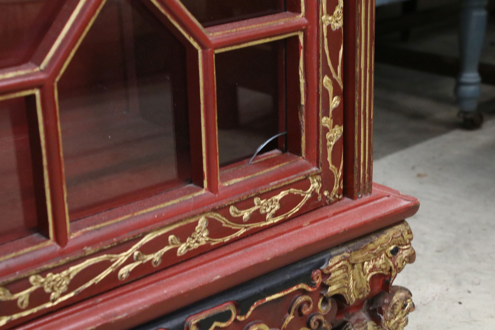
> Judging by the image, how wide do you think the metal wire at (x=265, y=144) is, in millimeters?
I'd say 3 millimetres.
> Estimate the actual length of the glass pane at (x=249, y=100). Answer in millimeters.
I'd say 116 millimetres.
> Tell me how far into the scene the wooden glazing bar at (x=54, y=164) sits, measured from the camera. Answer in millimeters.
Somewhere near 861 millimetres.
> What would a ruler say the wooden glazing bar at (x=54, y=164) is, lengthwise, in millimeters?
I'd put the wooden glazing bar at (x=54, y=164) at 141 millimetres.
